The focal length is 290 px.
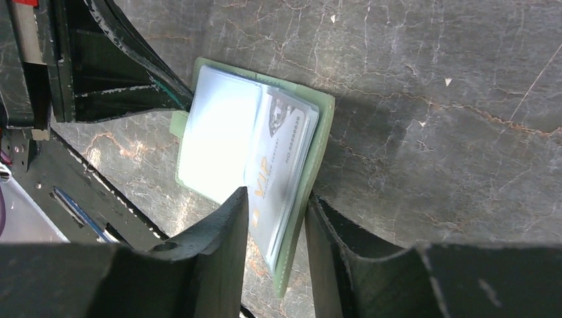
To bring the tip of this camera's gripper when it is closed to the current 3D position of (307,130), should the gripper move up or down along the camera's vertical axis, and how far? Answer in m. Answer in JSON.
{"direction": "up", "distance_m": 0.031}

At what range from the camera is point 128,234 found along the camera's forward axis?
0.303 metres

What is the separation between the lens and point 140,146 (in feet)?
0.885

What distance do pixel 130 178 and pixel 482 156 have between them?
290mm

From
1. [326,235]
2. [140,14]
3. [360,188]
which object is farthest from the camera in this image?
[140,14]

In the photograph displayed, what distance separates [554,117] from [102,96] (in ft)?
0.792

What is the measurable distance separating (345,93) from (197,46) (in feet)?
0.401

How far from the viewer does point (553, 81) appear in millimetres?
126

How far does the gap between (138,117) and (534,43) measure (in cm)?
28.1

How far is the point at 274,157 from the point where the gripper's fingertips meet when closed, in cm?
2.2

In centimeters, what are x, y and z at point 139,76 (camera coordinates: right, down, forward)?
(-8.9, -5.3, 18.1)

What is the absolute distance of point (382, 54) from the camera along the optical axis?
0.157 meters

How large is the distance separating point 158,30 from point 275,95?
136mm

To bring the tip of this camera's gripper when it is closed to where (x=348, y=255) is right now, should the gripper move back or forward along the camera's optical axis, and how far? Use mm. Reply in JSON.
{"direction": "back", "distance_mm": 85}

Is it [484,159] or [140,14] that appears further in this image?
[140,14]

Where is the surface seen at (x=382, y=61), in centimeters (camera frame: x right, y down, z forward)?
(5.7, -5.4, 15.8)

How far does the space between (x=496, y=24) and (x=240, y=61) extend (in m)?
0.146

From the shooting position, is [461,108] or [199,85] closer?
[461,108]

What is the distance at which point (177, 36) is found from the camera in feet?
0.738

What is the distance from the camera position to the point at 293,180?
0.143 m

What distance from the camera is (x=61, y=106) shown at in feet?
0.531

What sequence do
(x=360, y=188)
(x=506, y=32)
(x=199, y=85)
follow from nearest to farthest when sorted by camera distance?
(x=506, y=32)
(x=360, y=188)
(x=199, y=85)

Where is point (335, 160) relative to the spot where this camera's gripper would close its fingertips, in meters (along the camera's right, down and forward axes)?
(0.037, -0.016, 0.030)

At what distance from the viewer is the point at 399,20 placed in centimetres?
15.0

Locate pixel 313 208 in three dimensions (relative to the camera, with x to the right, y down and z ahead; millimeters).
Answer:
(13, 19, 112)

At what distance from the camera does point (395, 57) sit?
0.154m

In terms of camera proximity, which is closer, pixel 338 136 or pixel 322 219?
pixel 322 219
